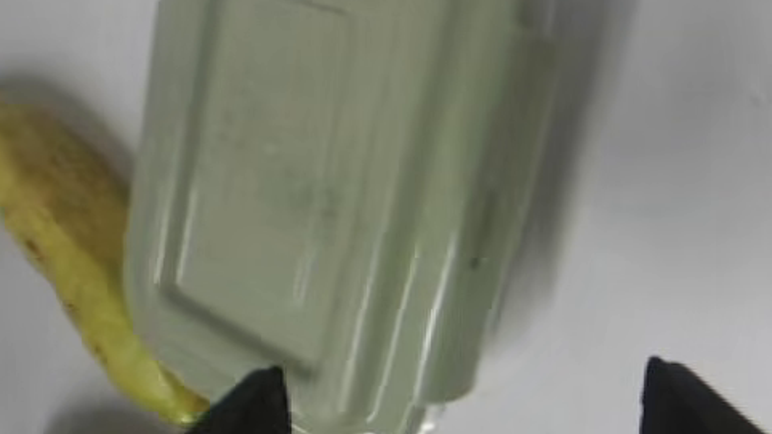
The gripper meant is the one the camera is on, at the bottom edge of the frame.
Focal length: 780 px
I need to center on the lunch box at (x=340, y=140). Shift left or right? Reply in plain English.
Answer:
Confirmed: left.
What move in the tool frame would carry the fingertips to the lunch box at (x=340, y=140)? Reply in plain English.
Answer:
Shift 2.5cm to the left, 2.6cm up and 6.5cm forward.
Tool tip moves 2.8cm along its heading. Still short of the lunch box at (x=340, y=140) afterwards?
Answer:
yes
